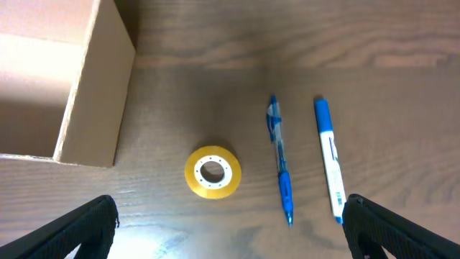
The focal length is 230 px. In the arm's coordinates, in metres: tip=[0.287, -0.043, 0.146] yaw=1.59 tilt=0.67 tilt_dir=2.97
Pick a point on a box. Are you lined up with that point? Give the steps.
Box: at (67, 49)
Spot straight below the gripper: (207, 194)
Error right in the picture ≈ -0.155 m
Error up in the picture ≈ 0.153 m
Picture right, in the arm's axes = (cos(yaw), sin(yaw)) = (cos(1.59), sin(1.59)) = (-0.019, 1.000)
Picture up, in the arm's axes = (-sin(yaw), cos(yaw)) = (-1.000, -0.019)
Move = error right * picture right + error up * picture up = -0.155 * (-0.019, 1.000) + 0.153 * (-1.000, -0.019) = (-0.150, -0.158) m
Goal = tip + move = (0.287, -0.043) + (-0.150, -0.158) = (0.137, -0.201) m
Length of the move = sqrt((-0.150)^2 + (-0.158)^2) = 0.218 m
Lined up (within 0.02 m)? 0.218 >= 0.02, so no
